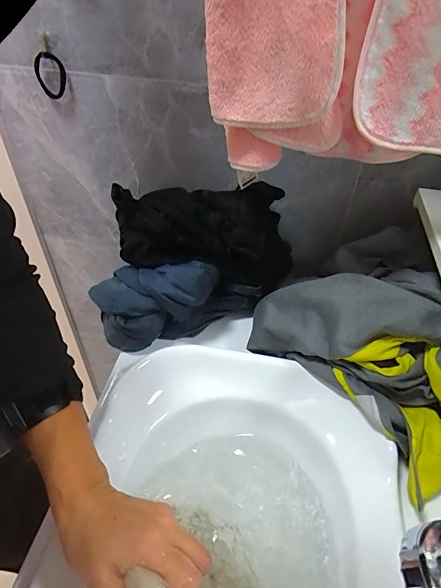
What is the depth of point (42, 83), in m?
0.528
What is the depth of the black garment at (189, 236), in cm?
55.8
